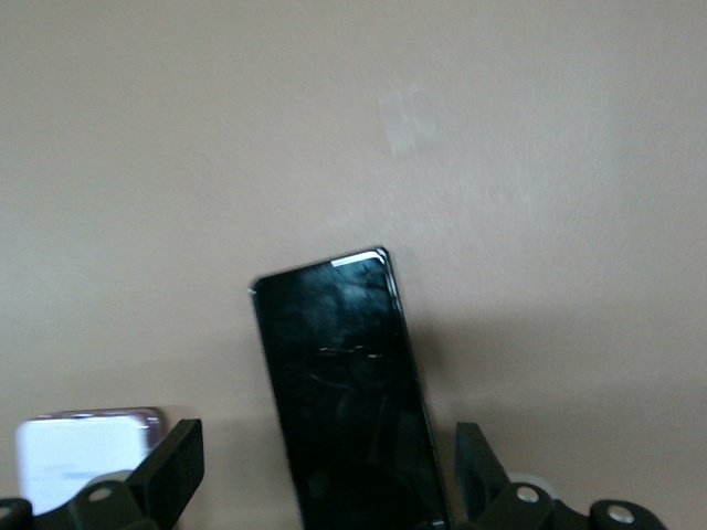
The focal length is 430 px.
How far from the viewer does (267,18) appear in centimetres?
21.6

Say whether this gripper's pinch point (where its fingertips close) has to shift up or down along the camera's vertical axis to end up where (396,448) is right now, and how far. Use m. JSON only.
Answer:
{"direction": "down", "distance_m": 0.020}

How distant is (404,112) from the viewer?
0.677 ft

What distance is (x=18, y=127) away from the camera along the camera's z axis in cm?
23.7

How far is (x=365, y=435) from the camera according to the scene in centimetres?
19.9

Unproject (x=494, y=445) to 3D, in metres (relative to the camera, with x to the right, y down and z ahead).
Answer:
(0.065, 0.083, 0.201)

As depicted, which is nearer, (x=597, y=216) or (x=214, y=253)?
(x=597, y=216)

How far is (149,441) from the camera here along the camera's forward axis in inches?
8.39

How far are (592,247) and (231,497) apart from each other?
21.6 centimetres

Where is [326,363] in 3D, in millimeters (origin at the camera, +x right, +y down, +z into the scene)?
(-14, 44, 202)

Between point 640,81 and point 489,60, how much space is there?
0.219ft

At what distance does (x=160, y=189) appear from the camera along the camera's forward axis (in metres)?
0.225

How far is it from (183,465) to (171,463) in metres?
0.010

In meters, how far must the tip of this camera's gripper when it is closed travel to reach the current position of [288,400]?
0.047

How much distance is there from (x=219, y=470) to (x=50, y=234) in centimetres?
15.9

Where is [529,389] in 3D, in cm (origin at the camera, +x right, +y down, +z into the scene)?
(8.0, 5.5, 19.8)

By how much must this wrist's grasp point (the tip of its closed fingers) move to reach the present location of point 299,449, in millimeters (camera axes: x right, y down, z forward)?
(-17, 24, 40)

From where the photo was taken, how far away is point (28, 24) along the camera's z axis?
0.773ft

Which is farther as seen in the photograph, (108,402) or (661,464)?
(108,402)

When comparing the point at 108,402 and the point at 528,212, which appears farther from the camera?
the point at 108,402

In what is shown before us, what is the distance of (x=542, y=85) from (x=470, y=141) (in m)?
0.041

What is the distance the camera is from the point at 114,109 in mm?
229

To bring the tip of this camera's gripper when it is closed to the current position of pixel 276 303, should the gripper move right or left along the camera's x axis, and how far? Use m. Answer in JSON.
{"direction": "left", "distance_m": 0.028}

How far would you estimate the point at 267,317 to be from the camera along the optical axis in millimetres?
207

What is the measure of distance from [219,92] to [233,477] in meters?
0.199
